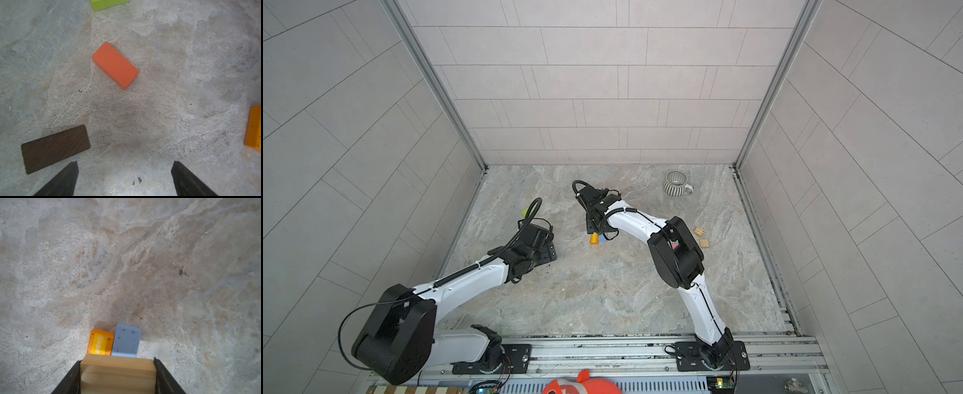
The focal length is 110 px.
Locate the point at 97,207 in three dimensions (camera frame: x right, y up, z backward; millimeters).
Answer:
(-42, 103, -140)

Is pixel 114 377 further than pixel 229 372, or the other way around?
pixel 229 372

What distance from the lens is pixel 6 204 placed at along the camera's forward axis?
0.135 metres

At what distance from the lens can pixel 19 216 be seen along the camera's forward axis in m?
0.136

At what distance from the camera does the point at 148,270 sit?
14.2 centimetres

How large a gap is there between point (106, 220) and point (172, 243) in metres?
0.086

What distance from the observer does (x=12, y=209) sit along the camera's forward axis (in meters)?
0.135

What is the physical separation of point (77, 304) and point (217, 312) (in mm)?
173

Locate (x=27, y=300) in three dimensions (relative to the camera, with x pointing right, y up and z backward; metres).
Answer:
(-0.141, -0.006, -0.133)

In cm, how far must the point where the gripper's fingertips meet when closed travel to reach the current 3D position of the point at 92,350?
4.5

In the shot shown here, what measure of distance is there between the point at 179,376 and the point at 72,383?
13.2cm

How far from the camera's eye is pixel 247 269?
0.482 ft

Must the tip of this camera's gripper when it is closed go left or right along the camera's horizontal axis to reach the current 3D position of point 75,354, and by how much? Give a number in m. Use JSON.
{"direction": "left", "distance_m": 0.062}

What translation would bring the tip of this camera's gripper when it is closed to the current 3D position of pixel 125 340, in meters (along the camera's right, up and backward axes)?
(0.006, 0.009, -0.032)

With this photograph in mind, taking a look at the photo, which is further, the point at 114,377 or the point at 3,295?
the point at 3,295

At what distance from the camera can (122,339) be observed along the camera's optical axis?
4.81 inches

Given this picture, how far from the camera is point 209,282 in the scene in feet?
0.474

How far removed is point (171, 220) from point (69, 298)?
0.154m

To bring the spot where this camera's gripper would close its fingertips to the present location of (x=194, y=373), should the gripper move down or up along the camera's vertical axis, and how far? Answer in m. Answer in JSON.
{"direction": "down", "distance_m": 0.034}

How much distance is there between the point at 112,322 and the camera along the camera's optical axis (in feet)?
0.452

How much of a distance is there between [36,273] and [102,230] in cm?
10.2

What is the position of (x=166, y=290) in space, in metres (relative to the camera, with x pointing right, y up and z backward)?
(0.043, 0.005, -0.142)

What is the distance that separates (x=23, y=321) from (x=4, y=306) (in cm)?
3.4

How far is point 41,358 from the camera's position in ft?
0.435
